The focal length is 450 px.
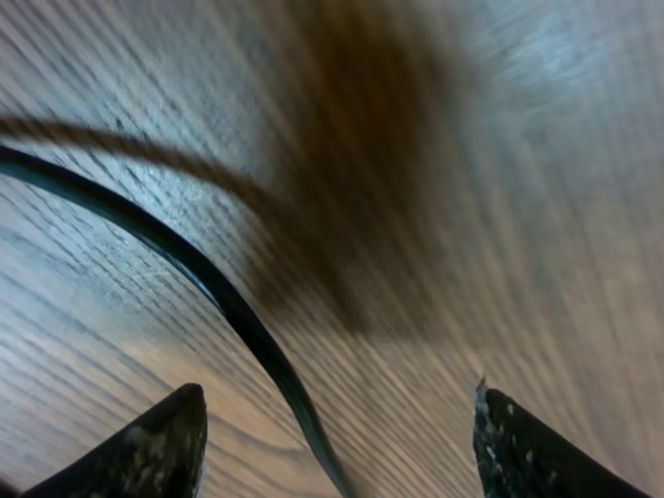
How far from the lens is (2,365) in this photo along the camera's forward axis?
4.94 inches

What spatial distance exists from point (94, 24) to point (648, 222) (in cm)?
11.2

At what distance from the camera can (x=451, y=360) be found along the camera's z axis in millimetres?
119

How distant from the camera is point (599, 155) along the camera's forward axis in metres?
0.08

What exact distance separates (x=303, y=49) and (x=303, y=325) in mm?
65

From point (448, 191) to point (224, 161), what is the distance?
0.04 m

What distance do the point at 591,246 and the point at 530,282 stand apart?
0.01 m

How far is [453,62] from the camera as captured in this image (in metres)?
0.08

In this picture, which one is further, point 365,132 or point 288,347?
point 288,347

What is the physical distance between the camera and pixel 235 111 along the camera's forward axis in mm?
82

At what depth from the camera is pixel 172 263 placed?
102mm

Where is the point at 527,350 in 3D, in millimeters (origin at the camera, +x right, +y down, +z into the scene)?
(51, 27, 116)

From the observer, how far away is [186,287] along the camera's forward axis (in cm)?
10.7

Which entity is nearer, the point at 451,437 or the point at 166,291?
the point at 166,291

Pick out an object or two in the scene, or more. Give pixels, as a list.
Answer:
- black cable (177, 249)

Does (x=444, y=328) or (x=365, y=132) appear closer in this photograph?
(x=365, y=132)

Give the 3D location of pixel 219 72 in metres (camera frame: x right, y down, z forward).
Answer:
(-0.019, -0.030, 0.078)

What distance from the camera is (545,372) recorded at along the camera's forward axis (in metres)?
0.12
